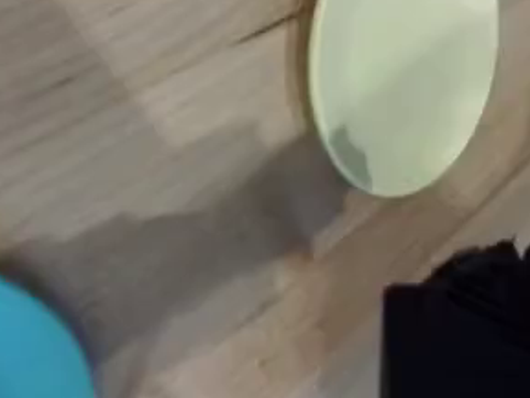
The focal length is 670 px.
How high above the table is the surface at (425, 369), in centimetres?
It's 11.8 centimeters up.
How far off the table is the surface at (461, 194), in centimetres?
It's 0.0 centimeters up.
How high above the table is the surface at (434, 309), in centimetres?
Its height is 10.8 centimeters.
